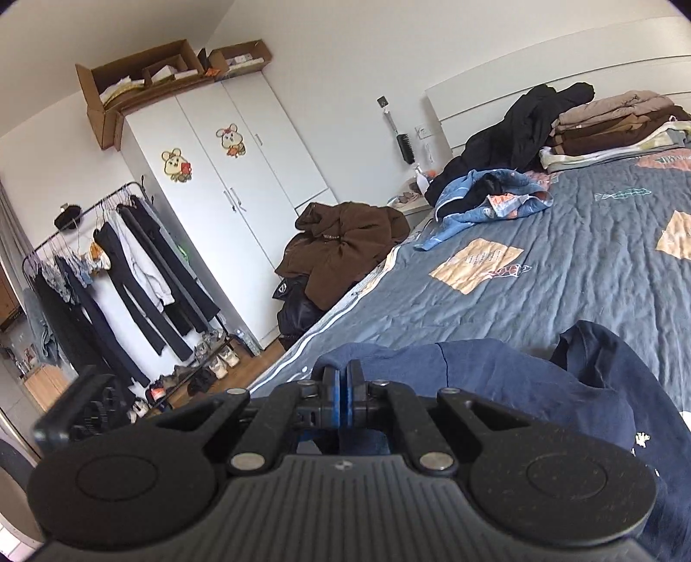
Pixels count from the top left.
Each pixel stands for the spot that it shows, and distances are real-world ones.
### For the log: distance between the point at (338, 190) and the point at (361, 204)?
about 1.35 m

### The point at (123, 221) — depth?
about 1.56 m

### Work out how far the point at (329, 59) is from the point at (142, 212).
about 1.54 m

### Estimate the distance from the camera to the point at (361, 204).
about 1.19 m

